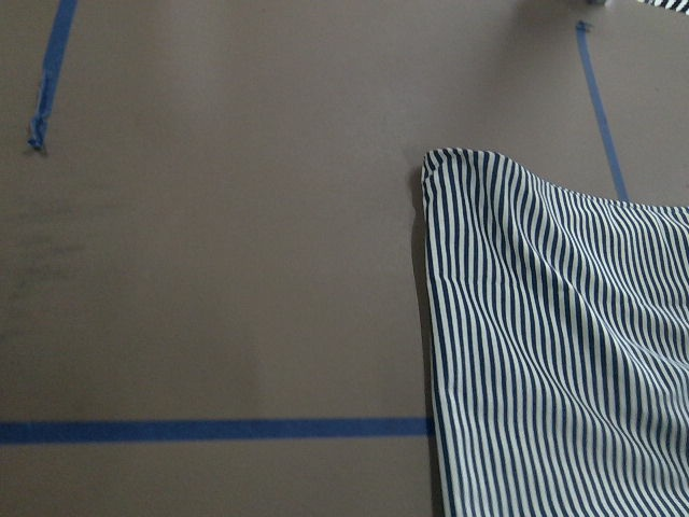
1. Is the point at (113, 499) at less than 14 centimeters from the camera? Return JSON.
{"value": false}
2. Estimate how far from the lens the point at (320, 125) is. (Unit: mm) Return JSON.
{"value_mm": 332}
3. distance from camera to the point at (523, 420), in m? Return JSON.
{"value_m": 0.29}
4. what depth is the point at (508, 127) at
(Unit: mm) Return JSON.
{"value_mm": 379}
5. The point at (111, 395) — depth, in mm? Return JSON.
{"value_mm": 238}
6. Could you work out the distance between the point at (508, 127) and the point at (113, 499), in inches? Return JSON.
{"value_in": 14}
